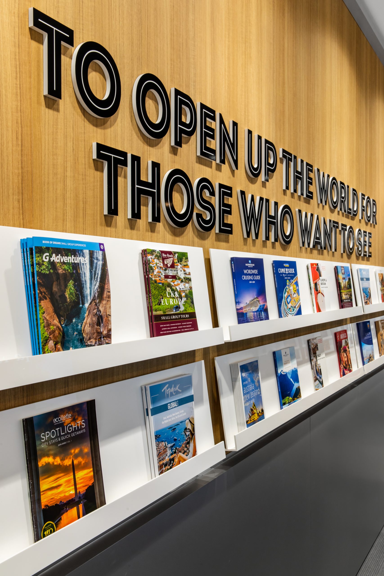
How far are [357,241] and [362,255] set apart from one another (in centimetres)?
17

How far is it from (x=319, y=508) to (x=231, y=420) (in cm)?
106

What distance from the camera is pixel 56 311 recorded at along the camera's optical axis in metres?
0.94

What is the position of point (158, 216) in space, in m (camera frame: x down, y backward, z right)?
(-0.24, -1.33, -0.11)

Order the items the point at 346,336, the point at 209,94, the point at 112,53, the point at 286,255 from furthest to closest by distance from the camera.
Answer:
the point at 346,336, the point at 286,255, the point at 209,94, the point at 112,53

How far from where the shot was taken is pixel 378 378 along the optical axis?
297 centimetres

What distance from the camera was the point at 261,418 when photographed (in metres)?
1.67

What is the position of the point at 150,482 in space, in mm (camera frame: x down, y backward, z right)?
(538, -1118, -114)

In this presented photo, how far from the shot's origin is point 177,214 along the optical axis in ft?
4.59

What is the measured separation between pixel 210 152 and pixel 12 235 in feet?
2.94

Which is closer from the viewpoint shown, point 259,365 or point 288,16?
point 259,365

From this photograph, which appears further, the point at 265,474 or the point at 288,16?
the point at 288,16

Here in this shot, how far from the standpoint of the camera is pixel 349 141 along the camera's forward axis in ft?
9.23

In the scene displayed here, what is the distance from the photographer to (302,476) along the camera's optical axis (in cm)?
202

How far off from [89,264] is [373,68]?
10.8ft

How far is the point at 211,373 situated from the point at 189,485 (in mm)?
391

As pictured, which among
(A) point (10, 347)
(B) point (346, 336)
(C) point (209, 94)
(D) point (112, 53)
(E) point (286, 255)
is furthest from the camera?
(B) point (346, 336)

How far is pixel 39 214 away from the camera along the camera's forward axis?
100 centimetres

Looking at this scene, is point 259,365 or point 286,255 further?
point 286,255

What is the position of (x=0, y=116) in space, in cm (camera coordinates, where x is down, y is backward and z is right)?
(-39, -93, -44)

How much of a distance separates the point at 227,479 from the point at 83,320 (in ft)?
3.02

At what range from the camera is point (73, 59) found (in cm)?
107

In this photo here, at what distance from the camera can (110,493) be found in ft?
3.49
